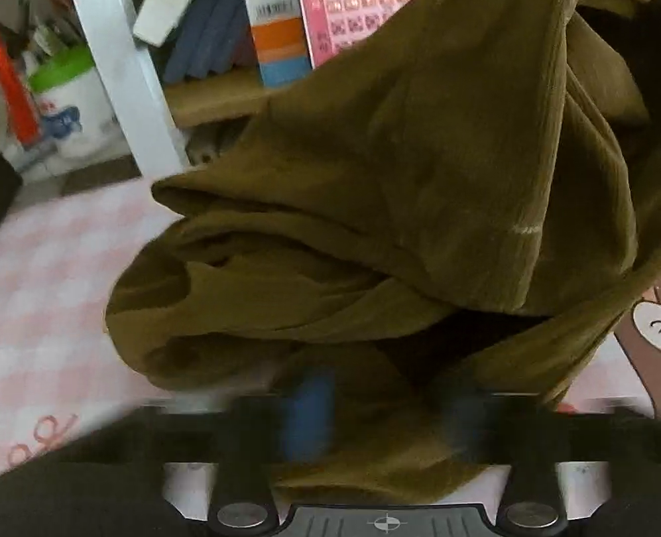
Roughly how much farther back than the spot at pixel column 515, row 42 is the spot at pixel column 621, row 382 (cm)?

8 centimeters

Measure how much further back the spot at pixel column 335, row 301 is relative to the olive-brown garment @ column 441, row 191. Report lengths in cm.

3 centimeters

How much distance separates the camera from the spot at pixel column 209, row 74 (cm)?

42 centimeters

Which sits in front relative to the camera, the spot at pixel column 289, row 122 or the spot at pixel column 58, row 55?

the spot at pixel column 289, row 122

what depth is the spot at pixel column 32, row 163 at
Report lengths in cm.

46 centimeters

